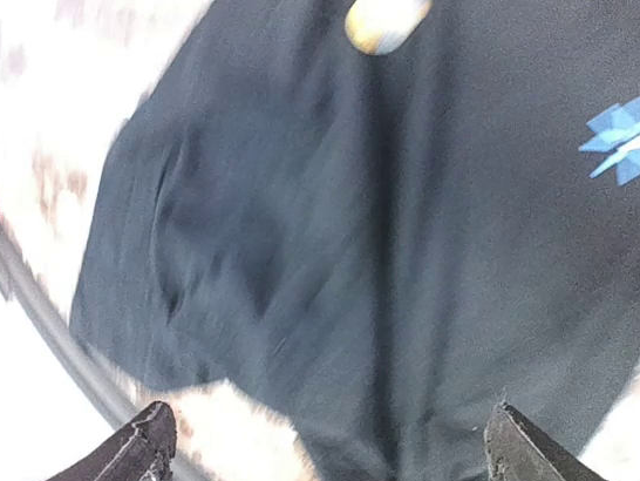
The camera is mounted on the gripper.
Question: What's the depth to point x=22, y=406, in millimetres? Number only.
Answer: 353

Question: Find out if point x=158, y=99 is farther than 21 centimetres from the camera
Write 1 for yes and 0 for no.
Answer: 1

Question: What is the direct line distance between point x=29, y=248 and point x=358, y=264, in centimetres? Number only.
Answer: 33.6

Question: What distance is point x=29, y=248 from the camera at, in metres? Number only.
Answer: 0.339

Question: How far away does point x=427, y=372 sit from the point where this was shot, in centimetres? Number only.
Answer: 22.8

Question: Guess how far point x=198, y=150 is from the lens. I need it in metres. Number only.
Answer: 0.269

